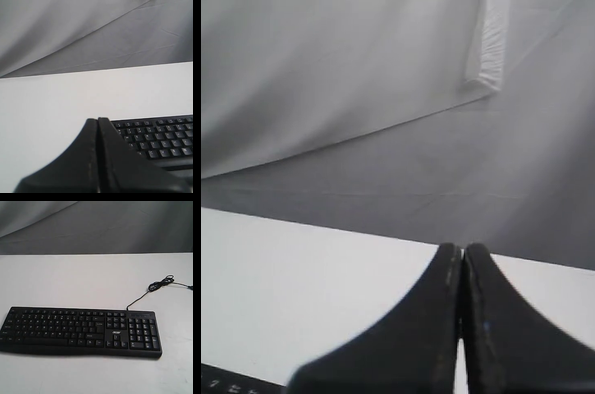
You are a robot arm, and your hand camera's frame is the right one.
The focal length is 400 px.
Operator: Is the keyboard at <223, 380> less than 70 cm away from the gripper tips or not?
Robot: yep
